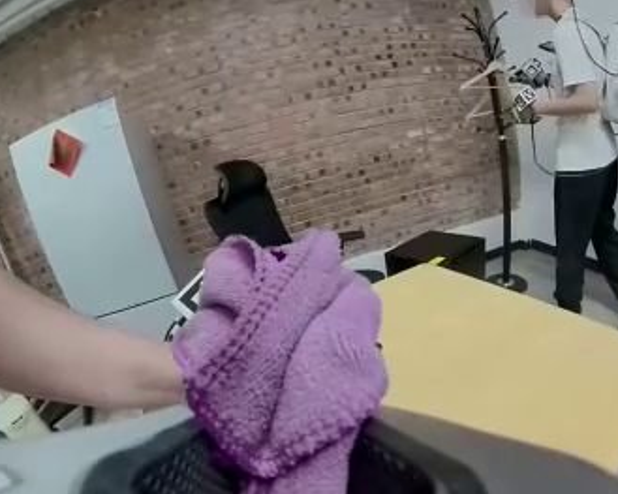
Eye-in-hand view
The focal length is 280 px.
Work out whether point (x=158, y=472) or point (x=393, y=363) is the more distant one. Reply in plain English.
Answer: The farther one is point (x=393, y=363).
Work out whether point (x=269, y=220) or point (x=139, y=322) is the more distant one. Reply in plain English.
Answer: The farther one is point (x=269, y=220).
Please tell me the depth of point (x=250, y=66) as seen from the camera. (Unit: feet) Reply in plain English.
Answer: 4.9 feet from the camera.
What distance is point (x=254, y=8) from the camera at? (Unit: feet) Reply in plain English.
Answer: Point (x=254, y=8) sits about 4.6 feet away.
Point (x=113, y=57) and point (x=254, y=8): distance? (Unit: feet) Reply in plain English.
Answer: My estimate is 2.9 feet.
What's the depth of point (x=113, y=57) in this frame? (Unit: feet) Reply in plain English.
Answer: The camera is 4.2 feet from point (x=113, y=57).
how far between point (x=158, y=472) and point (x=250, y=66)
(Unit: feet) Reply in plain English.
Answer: About 6.1 feet, straight-line.
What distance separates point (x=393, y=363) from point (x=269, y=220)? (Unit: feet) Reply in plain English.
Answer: Around 3.5 feet, point to point.
